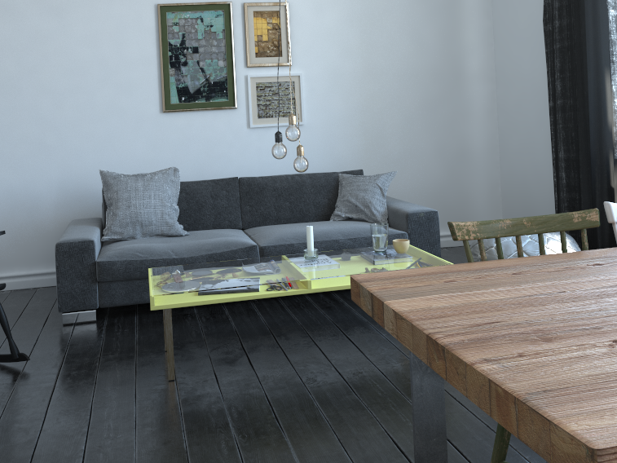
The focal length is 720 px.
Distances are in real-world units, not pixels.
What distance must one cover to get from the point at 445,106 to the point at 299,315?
8.14ft

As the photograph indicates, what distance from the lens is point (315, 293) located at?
15.4 ft

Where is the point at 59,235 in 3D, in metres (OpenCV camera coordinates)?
(-1.80, 0.03, 5.28)

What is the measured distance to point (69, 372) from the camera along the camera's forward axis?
3465 millimetres

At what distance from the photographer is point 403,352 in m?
3.50

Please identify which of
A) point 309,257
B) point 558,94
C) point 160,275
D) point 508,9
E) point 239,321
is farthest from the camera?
point 160,275

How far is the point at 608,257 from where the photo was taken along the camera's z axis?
6.35 ft

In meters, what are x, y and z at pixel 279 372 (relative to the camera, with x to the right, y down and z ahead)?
(-0.13, 0.62, 3.32)

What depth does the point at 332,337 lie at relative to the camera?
3.79m

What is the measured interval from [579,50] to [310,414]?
3017 millimetres

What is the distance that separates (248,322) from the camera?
4.13m

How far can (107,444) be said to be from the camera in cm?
270

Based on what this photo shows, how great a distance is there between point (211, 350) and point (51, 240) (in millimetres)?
2173

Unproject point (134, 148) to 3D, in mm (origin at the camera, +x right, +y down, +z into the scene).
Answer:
(-1290, -612, 5307)

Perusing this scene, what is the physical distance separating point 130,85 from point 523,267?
4.03 metres

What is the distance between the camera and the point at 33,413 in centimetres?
302

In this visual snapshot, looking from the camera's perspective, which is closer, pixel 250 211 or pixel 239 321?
pixel 239 321

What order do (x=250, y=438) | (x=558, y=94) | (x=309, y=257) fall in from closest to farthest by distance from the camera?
(x=250, y=438) → (x=309, y=257) → (x=558, y=94)

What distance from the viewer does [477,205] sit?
6.01 m

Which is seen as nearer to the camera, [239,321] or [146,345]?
[146,345]

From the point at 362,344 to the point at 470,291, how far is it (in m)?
2.02

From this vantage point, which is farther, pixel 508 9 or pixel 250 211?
pixel 508 9

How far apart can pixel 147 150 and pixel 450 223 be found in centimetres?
378
